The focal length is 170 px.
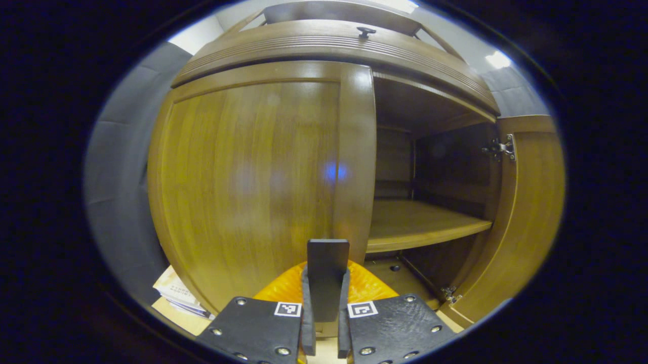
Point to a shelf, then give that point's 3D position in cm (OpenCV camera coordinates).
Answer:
[419, 222], at (18.4, 8.4, 25.6)

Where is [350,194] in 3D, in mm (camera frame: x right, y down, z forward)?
(26, 13, 147)

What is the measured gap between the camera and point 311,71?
132 mm

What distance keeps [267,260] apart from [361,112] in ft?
0.645

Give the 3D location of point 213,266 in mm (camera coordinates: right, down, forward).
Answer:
(-142, 123, 149)

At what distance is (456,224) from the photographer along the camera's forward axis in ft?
0.721

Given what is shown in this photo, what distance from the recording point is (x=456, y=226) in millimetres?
206

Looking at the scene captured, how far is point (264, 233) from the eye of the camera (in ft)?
0.473

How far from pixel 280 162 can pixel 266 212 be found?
2.13 inches

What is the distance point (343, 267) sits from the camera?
112 mm

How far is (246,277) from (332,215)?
14.2 centimetres

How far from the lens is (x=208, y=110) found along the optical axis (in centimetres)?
13.1

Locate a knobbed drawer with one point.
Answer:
(366, 31)

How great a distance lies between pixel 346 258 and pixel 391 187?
451mm

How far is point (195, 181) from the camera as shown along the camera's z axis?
13.8 centimetres

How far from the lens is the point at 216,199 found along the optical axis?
141 mm
